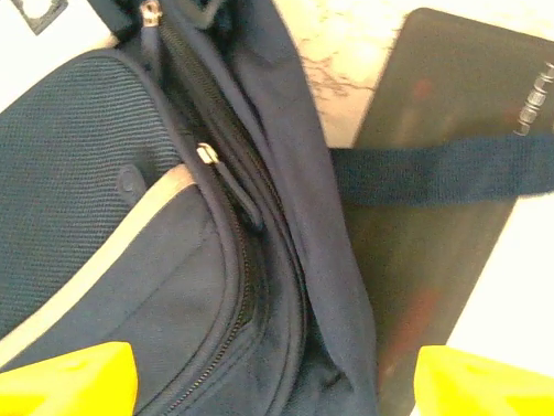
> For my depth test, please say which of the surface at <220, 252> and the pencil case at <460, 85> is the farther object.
The pencil case at <460, 85>
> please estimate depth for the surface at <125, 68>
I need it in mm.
164 millimeters
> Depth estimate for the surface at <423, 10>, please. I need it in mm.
194 millimeters
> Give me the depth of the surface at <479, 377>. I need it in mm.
75 millimeters
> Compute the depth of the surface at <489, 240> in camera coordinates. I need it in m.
0.191 meters
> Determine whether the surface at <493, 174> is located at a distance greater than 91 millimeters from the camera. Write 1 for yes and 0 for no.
1
